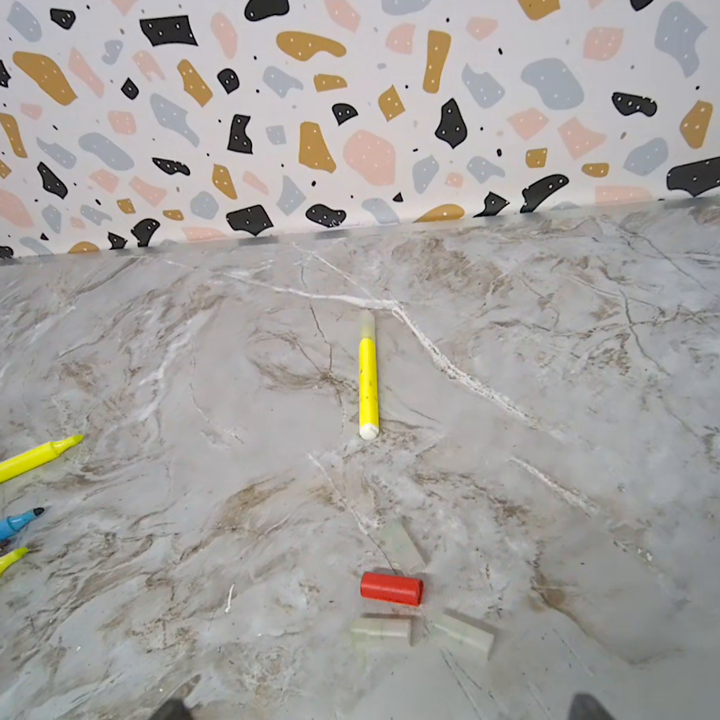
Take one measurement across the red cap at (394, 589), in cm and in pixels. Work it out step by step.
Real span ≈ 3.9 cm
Opposite edges: (360, 584), (421, 593)
Span in pixels = √((421 − 360)² + (593 − 584)²) = 62 px
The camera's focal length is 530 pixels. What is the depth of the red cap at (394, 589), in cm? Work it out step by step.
Distance from the camera = focal length × real span / span in pixels = 530 × 3.9 / 62 = 33.3 cm
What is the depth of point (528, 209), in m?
0.590
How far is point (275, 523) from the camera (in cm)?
39.6
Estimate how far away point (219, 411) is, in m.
0.477
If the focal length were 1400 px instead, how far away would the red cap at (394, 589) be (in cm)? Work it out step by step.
Distance from the camera = focal length × real span / span in pixels = 1400 × 3.9 / 62 = 88.1 cm
